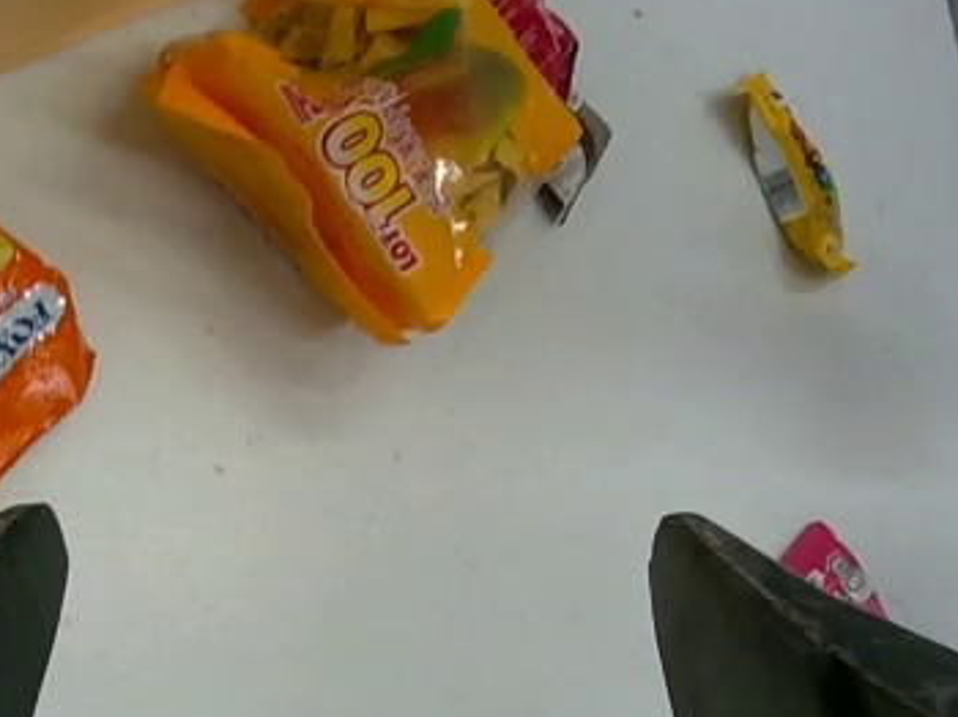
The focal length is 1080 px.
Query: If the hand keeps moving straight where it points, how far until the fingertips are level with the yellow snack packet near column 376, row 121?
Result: 23.2 centimeters.
